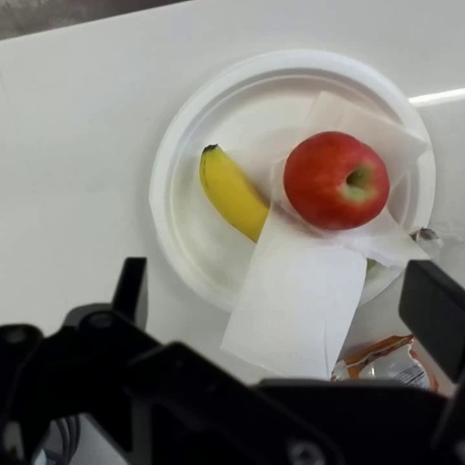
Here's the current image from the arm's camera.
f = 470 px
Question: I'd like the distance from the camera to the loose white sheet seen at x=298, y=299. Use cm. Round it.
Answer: ~34cm.

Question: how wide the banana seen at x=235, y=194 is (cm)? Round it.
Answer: ~3cm.

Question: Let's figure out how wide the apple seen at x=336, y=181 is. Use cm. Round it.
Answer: ~7cm.

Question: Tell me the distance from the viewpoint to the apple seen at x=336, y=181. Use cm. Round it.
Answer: ~32cm.

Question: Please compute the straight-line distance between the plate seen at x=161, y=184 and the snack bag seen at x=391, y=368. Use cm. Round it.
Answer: ~24cm.

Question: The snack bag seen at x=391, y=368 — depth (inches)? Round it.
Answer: ~15in.

